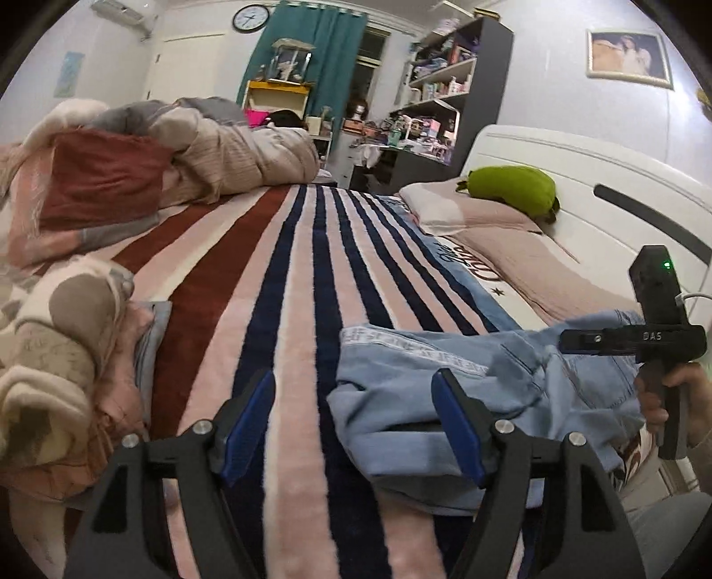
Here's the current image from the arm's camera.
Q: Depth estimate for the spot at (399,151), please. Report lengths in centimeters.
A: 137.4 centimeters.
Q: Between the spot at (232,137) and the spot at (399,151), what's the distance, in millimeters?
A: 1033 millimeters.
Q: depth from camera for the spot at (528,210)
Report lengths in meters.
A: 0.802 meters.
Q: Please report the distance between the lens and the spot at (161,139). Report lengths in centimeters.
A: 43.6 centimeters.
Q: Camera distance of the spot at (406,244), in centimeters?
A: 67.9 centimeters.
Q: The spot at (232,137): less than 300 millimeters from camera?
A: Nope.
